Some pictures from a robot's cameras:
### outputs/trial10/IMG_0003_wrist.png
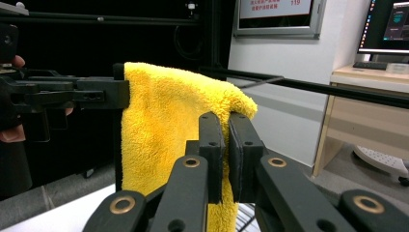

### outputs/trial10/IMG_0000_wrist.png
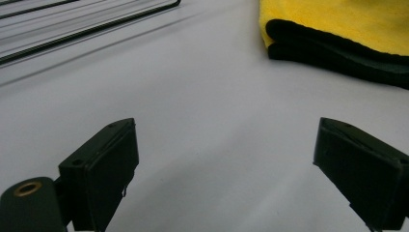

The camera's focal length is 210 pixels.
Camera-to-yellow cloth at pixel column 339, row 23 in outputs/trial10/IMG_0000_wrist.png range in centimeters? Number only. 24.5
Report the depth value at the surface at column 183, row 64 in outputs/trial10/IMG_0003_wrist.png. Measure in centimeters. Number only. 153.3
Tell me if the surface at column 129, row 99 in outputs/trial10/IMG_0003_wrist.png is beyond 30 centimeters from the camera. No.
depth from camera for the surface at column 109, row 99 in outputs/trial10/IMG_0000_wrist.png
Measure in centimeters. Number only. 16.1
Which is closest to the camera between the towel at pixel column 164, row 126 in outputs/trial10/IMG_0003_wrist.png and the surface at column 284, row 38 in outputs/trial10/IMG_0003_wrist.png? towel at pixel column 164, row 126 in outputs/trial10/IMG_0003_wrist.png
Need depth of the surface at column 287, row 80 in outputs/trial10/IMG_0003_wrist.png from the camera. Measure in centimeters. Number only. 111.1
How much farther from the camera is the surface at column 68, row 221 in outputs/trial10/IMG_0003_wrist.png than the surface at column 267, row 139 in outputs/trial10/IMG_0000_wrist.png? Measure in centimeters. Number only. 23.6
